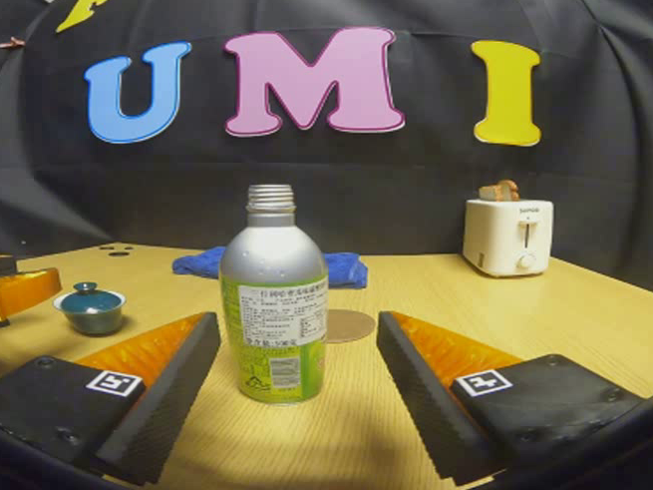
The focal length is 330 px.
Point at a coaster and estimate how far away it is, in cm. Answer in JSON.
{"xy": [352, 325], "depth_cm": 35.7}
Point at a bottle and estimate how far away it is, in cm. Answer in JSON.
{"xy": [272, 270], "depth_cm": 18.5}
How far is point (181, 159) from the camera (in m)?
0.736
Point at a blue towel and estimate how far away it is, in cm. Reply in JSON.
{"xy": [348, 270], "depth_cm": 52.1}
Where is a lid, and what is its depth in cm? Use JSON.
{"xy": [91, 300], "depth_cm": 31.2}
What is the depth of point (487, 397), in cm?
6.4
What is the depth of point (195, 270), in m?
0.572
